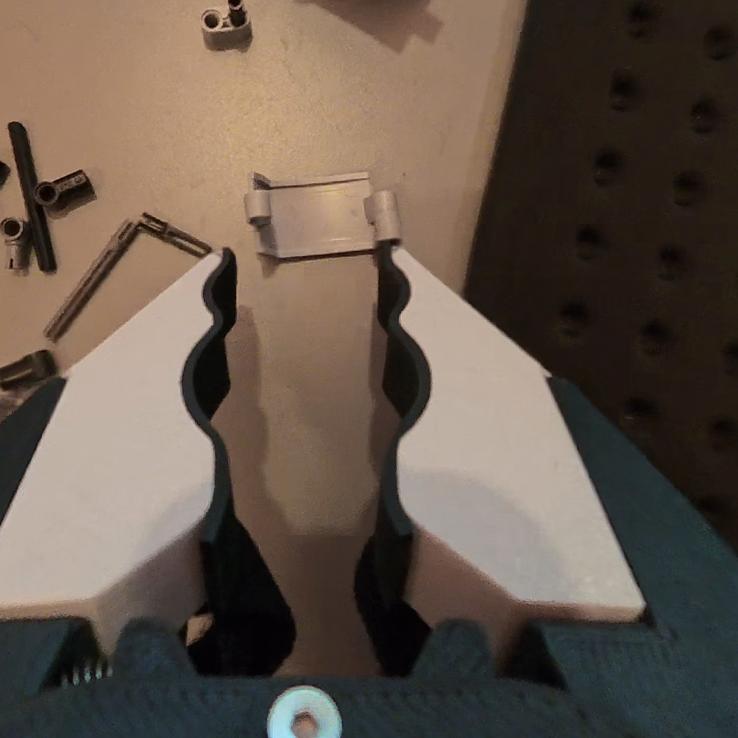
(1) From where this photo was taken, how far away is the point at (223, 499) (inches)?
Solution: Approximately 2.9 inches.
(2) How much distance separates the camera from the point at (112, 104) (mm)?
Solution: Approximately 171 millimetres.
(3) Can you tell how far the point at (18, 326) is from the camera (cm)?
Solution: Approximately 17.0 centimetres.
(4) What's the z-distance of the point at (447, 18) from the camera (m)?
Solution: Approximately 0.182 metres.
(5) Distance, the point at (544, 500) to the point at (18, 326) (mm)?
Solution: Approximately 162 millimetres.
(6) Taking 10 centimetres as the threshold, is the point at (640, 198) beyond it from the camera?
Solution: Yes.
